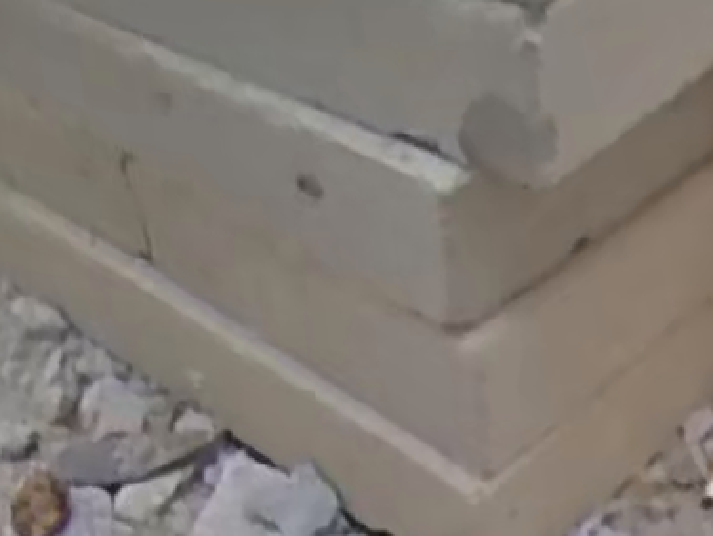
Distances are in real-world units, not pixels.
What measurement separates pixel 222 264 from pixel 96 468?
0.433ft

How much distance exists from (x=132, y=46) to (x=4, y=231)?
23.1 cm

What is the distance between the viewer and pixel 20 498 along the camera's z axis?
28.10 inches

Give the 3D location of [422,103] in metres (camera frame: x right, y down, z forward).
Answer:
(0.025, -0.063, 0.534)

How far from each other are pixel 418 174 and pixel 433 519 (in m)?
0.18

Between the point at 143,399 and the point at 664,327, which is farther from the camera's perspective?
the point at 143,399

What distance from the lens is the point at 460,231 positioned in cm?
54.5

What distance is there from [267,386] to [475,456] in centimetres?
14.2

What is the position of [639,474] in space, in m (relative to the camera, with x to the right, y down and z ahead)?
(0.139, 0.101, 0.688)

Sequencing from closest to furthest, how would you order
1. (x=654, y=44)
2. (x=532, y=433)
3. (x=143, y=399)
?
1. (x=654, y=44)
2. (x=532, y=433)
3. (x=143, y=399)

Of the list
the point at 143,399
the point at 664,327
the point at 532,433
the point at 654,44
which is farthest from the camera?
the point at 143,399

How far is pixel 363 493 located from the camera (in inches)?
26.43

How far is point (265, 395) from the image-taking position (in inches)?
27.67

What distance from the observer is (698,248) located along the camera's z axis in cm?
67.0

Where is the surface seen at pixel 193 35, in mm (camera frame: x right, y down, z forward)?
(-72, -102, 614)

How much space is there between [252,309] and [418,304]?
0.13 meters

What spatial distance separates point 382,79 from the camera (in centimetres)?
54.4

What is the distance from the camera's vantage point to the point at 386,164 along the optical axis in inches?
21.39

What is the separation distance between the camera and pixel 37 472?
0.73 m

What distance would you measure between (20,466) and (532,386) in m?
0.29

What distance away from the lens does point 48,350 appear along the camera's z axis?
32.07 inches

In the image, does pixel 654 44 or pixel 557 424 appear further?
pixel 557 424
